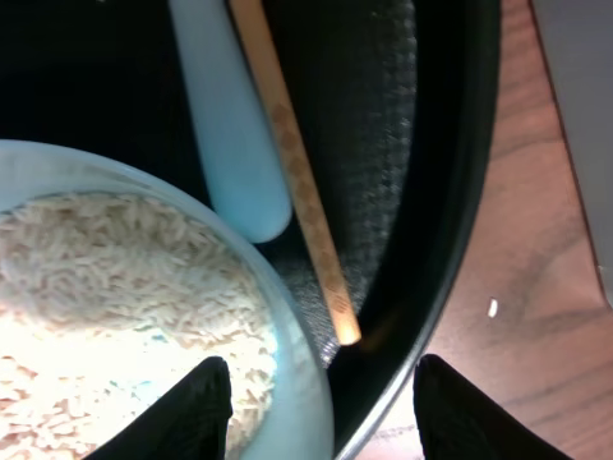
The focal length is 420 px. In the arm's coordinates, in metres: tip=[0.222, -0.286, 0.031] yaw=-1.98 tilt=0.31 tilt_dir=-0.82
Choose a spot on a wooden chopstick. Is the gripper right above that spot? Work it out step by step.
Wooden chopstick: pixel (333, 276)
Spot straight below the gripper: (306, 319)
Gap right in the picture ≈ 0.008 m
Gap up in the picture ≈ 0.014 m
Picture right, in the arm's axes = (cos(yaw), sin(yaw)) = (cos(-1.98), sin(-1.98)) = (-0.398, -0.917)
Picture up, in the arm's axes = (-sin(yaw), cos(yaw)) = (0.917, -0.398)
Move = gap right · picture right + gap up · picture up = 0.008 · (-0.398, -0.917) + 0.014 · (0.917, -0.398) = (0.010, -0.013) m
Target = tip + move = (0.222, -0.286) + (0.010, -0.013) = (0.232, -0.299) m
Length of the move = √(0.010² + (-0.013)²) = 0.016 m
Lined up (within 0.02 m)? 0.016 < 0.02, so yes
